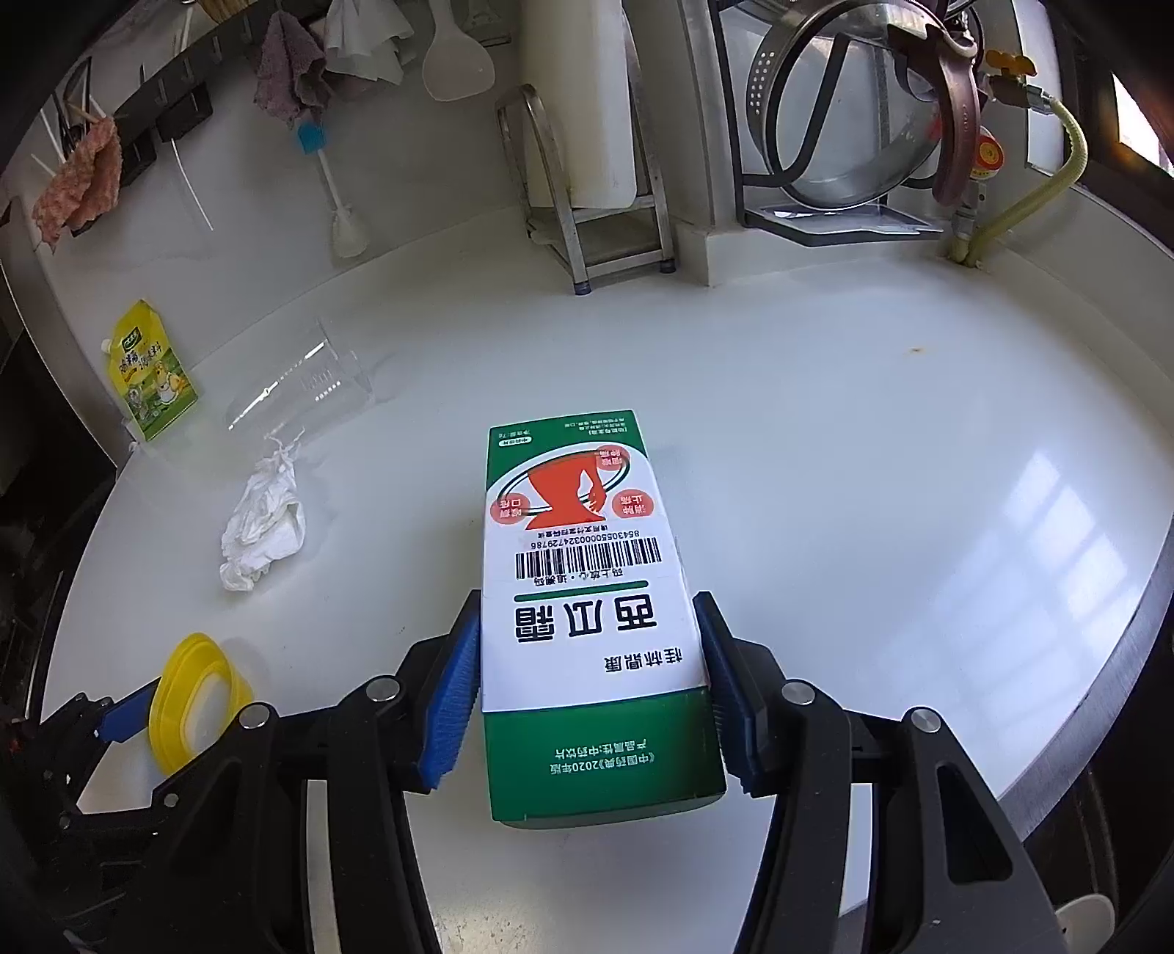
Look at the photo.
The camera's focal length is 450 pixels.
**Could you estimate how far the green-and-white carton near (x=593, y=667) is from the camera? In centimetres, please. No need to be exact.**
10 centimetres

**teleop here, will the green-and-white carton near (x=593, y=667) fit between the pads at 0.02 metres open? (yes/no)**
no

